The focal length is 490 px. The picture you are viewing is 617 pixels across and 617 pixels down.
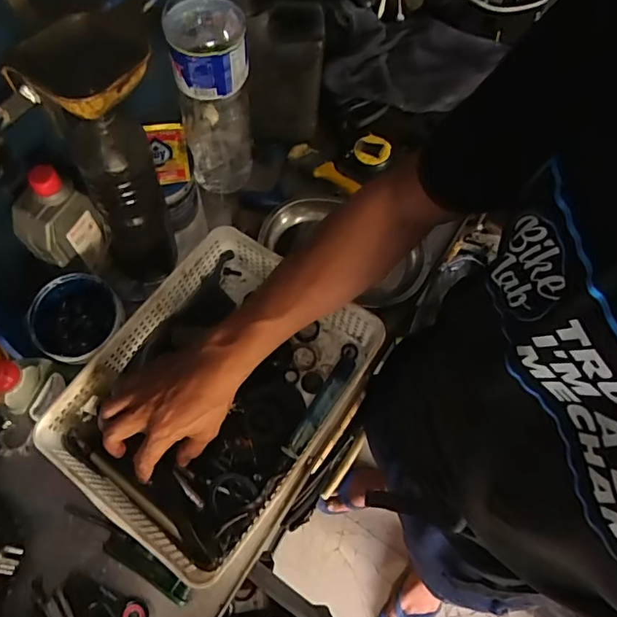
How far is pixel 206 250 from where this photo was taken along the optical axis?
1.953 ft

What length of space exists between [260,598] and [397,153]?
632mm

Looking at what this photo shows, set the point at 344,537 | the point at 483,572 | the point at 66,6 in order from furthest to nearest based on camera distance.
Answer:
the point at 344,537 → the point at 483,572 → the point at 66,6

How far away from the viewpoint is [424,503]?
536 mm

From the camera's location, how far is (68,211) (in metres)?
0.520

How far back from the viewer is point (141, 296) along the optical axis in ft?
2.036

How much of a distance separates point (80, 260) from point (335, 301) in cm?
31.9

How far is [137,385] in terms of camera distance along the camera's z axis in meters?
0.478

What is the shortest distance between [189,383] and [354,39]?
56.9 centimetres

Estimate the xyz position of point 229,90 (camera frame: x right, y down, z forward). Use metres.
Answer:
(-0.091, -0.245, 0.546)

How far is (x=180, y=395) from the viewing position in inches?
17.78

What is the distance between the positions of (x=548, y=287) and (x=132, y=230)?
0.420 metres

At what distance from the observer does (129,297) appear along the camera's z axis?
615 millimetres

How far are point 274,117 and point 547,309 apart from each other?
21.67 inches

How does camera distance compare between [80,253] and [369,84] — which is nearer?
[80,253]

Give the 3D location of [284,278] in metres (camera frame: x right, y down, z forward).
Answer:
(-0.025, -0.029, 0.478)

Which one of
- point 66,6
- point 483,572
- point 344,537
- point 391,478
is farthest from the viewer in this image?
point 344,537

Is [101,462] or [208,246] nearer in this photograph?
[101,462]

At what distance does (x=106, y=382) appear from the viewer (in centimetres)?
54.4

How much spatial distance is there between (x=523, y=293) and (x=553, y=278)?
0.080ft

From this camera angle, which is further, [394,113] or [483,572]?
[394,113]

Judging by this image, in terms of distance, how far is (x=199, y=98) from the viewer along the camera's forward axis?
54.7 cm

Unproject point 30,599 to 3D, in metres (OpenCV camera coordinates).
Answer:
(-0.295, 0.309, 0.485)
